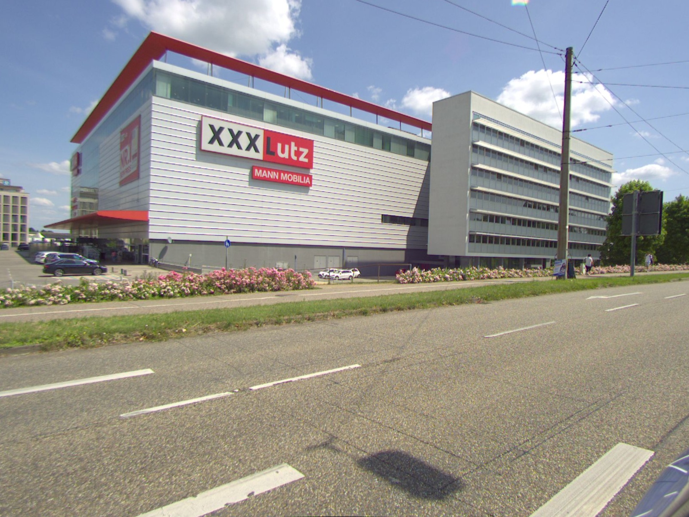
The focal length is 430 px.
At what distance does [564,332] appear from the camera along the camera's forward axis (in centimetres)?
834

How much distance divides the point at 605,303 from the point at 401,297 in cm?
656

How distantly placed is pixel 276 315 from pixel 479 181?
211 ft

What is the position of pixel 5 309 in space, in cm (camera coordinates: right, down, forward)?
(-773, 112, 964)

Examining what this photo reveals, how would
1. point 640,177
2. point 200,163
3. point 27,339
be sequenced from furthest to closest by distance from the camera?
1. point 200,163
2. point 640,177
3. point 27,339

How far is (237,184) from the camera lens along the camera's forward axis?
59.6 meters

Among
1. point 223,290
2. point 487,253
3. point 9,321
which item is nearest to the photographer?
point 9,321

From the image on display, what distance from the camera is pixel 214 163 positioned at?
5748 cm

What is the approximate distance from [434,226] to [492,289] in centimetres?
5682

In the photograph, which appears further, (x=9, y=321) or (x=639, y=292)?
(x=639, y=292)

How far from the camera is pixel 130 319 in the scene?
7.92m

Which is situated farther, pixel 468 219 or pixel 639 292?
pixel 468 219

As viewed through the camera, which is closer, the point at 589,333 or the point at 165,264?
the point at 589,333

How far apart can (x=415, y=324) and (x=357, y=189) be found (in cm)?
6601

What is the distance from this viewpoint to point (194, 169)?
2196 inches

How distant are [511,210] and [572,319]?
68.8 metres

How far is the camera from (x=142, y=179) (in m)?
54.6

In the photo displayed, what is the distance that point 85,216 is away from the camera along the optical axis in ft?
180

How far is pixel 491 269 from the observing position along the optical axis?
81.2 ft

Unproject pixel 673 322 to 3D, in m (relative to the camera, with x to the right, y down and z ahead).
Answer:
(7.23, 1.35, 9.52)

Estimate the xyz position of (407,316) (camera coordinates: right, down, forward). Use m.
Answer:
(1.49, 1.34, 10.25)

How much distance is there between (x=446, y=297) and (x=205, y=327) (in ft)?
25.1

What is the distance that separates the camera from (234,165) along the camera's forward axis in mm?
59284
